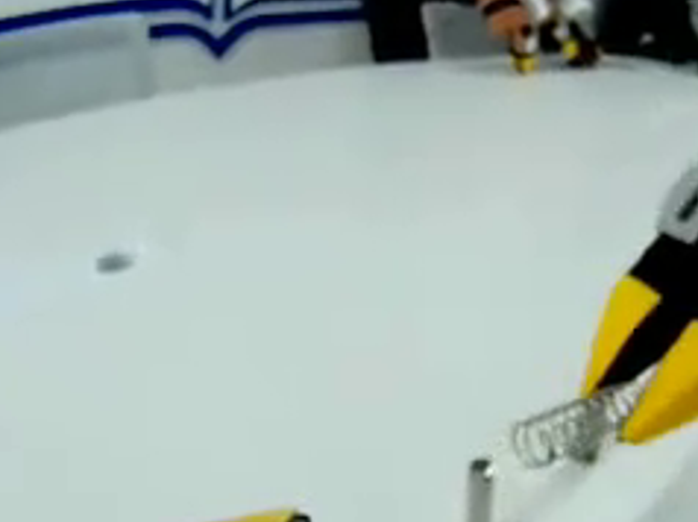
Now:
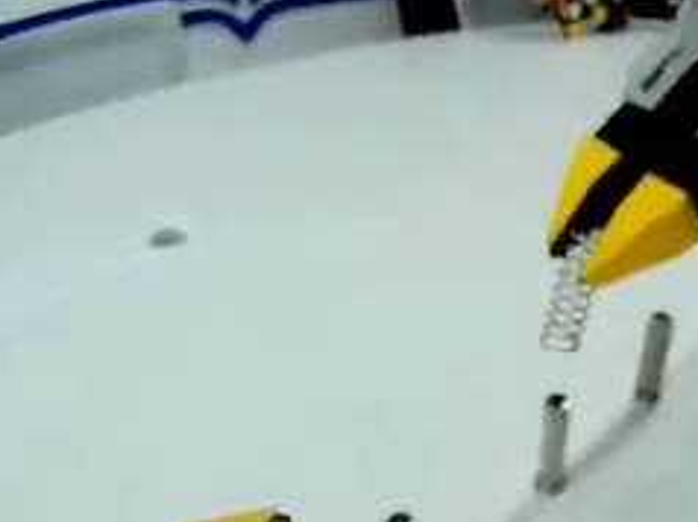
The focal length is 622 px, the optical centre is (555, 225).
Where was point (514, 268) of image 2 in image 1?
[460, 313]
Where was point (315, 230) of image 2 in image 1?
[262, 262]
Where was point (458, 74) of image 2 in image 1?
[427, 106]
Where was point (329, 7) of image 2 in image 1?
[302, 27]
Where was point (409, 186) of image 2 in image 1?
[360, 221]
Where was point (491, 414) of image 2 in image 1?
[423, 468]
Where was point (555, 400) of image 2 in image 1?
[479, 465]
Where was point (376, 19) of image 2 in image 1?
[347, 42]
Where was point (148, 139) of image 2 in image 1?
[107, 155]
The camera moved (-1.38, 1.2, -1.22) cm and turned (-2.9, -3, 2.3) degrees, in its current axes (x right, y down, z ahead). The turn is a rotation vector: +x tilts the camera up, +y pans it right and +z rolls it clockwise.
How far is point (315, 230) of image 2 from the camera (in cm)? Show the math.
Match in image 1: (262, 262)
Lens distortion: too large to triangulate
Depth by eye ≈ 50.6 cm
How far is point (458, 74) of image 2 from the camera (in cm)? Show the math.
Match in image 1: (427, 106)
Lens distortion: small
Without the rotation = (427, 106) rotated by (2.9, 3, -2.3) degrees = (454, 79)
Shift in y = 79 - 74 = 5 px, too small to triangulate
Depth by eye ≈ 102.3 cm
